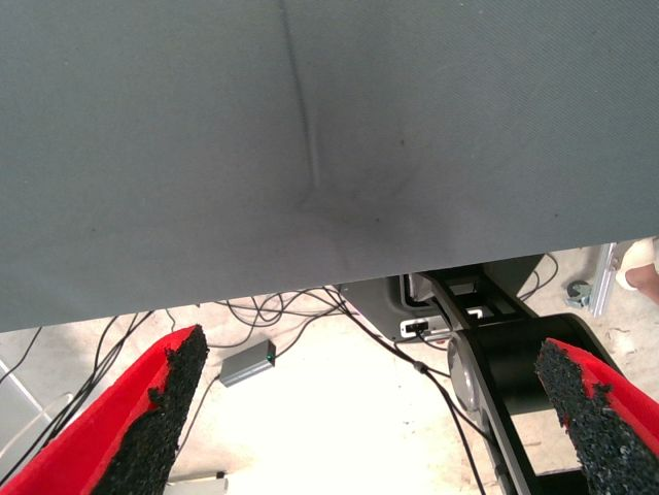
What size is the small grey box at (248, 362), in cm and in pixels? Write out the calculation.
Physical size ≈ 22.2 cm
Opposite edges: (220, 375), (275, 351)
Size in pixels = √((275 - 220)² + (375 - 351)²) = 60 px
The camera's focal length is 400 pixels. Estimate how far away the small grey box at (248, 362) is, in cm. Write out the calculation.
Distance from the camera = focal length · physical size / size in pixels = 400 · 22.2 / 60 = 148.0 cm
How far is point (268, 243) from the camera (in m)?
0.23
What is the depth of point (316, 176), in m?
0.21
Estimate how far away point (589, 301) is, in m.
1.41
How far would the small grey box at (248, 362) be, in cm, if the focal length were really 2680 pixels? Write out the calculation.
Distance from the camera = focal length · physical size / size in pixels = 2680 · 22.2 / 60 = 991.6 cm
